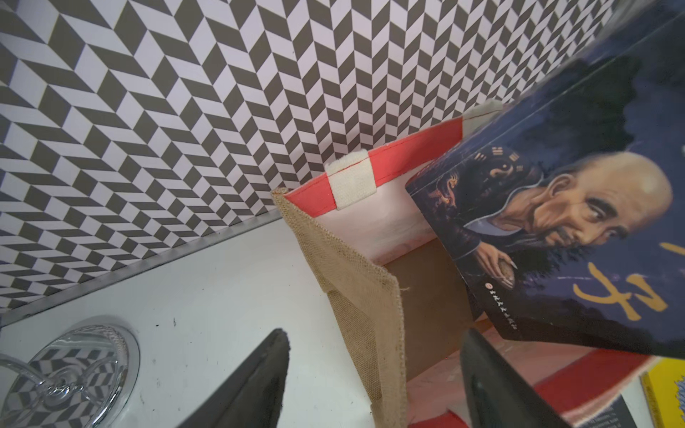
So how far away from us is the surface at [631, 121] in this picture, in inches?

Somewhere near 3.8 inches.

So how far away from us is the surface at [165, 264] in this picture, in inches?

Somewhere near 16.6 inches.

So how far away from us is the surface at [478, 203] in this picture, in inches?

Somewhere near 6.5 inches.

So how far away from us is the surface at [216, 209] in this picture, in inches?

Somewhere near 16.4 inches.

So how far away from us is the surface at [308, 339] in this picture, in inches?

Somewhere near 14.2 inches.

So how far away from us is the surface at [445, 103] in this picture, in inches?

Somewhere near 18.0 inches.

